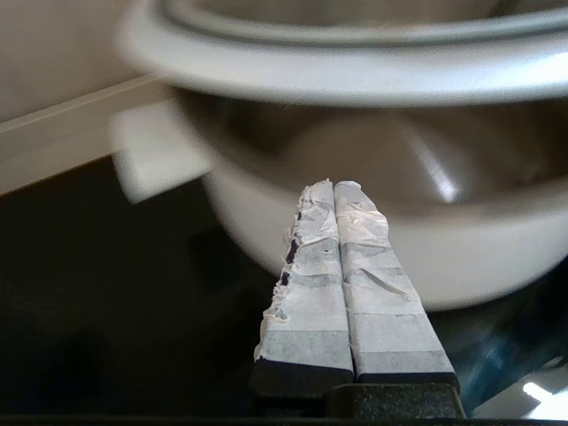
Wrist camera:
| the lid at pixel (394, 64) depth from viewpoint | 4.5 inches |
| the spot at pixel (162, 267) z-depth | 11.6 inches |
| the spot at pixel (542, 400) distance from the lid at pixel (394, 64) | 8.4 inches |
| farthest of the spot at pixel (81, 199) and the spot at pixel (176, 256) | the spot at pixel (81, 199) |
| line length the spot at pixel (270, 280) to the spot at pixel (176, 256) | 3.0 inches |
| the spot at pixel (187, 294) depth from viewpoint | 10.9 inches |
| the spot at pixel (542, 400) z distance from camera | 8.3 inches |
